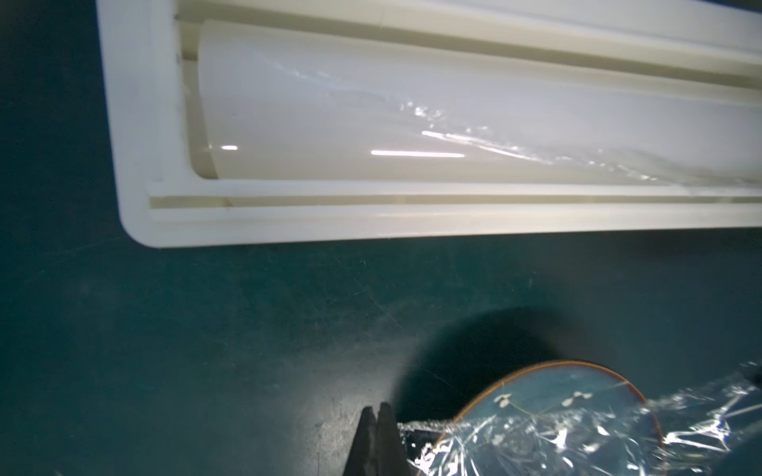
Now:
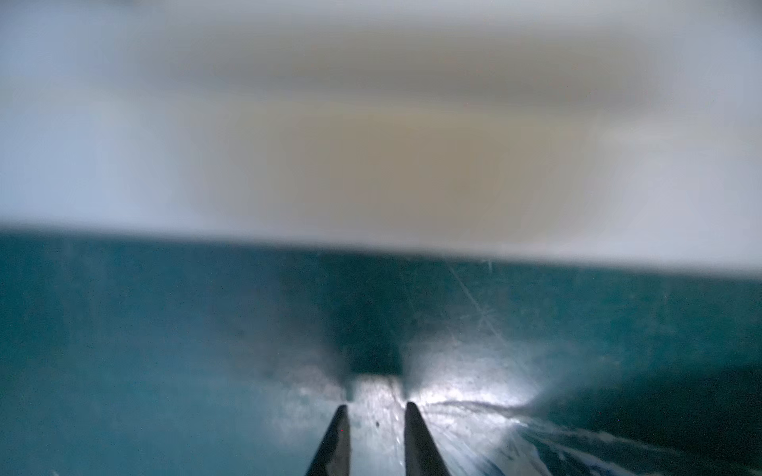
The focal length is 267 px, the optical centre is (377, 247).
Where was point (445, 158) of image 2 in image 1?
[331, 209]
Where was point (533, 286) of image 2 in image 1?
[389, 270]
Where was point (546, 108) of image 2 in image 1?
[377, 181]
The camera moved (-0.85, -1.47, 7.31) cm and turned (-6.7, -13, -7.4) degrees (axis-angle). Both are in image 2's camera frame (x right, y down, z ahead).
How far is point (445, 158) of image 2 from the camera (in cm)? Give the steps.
Same point in image 1: (331, 209)
Lens distortion: small
Without the rotation = (331, 209) rotated by (6.7, 13, 7.4) degrees = (399, 175)
Parallax in x = 399 - 445 = -46 px
Pixels from centre = 399 - 377 = 22 px
Depth = (focal length · move right - pixels from centre · move ahead) / parallax = (267 · (-0.85) - 22 · 7.31) / (-46) = (-226.95 - 160.82) / (-46) = -387.77 / (-46) = 8.4 cm
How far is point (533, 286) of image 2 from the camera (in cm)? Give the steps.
Same point in image 1: (389, 270)
Lens distortion: small
Without the rotation = (389, 270) rotated by (6.7, 13, 7.4) degrees = (450, 244)
Parallax in x = 450 - 533 = -83 px
Pixels from centre = 450 - 377 = 73 px
Depth = (focal length · move right - pixels from centre · move ahead) / parallax = (267 · (-0.85) - 73 · 7.31) / (-83) = (-226.95 - 533.63) / (-83) = -760.58 / (-83) = 9.2 cm
